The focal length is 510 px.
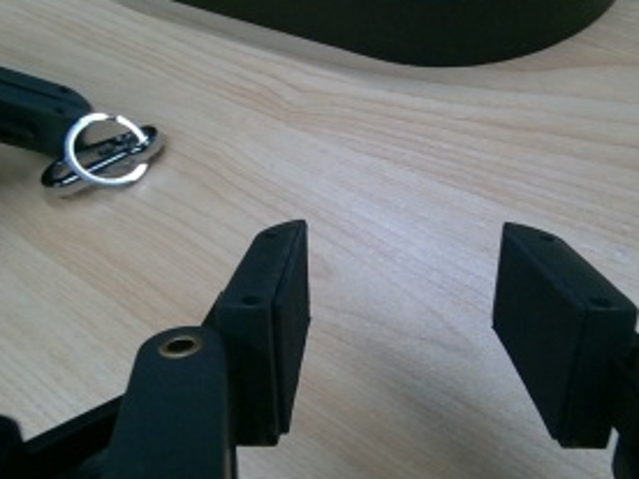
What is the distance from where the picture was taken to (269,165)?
18.9cm

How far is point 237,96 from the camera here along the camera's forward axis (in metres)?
0.215

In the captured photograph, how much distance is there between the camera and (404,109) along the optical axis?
0.190m

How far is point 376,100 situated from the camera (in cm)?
19.6

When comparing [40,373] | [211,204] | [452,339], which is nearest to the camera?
[452,339]

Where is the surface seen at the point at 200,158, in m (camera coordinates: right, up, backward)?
(-0.045, 0.031, -0.199)

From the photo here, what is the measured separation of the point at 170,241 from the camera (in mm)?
179

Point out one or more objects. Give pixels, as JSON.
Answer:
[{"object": "ring", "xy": [103, 149]}]

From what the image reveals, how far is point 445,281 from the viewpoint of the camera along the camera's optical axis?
147mm

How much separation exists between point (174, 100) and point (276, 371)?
6.93 inches

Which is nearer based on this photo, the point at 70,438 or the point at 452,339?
the point at 70,438

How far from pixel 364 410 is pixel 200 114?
14.1cm

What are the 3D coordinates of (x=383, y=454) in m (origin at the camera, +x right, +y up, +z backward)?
(0.016, -0.054, -0.125)

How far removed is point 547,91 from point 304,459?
150 millimetres

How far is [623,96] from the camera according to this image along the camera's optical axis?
17.0 centimetres

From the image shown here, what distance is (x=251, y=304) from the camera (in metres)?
0.075

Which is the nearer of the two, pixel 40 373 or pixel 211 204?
pixel 40 373
